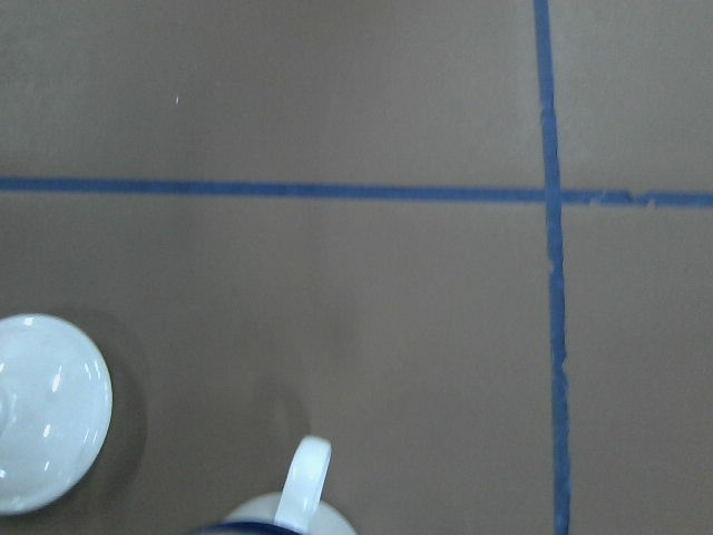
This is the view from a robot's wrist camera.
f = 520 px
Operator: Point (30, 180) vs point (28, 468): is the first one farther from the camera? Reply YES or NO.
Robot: YES
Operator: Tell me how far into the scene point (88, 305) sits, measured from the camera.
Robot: ~32.9 centimetres
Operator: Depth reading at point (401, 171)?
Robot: ~33.7 centimetres
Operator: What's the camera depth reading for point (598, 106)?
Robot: ~33.8 centimetres
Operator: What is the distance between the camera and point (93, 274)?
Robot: ~33.4 centimetres
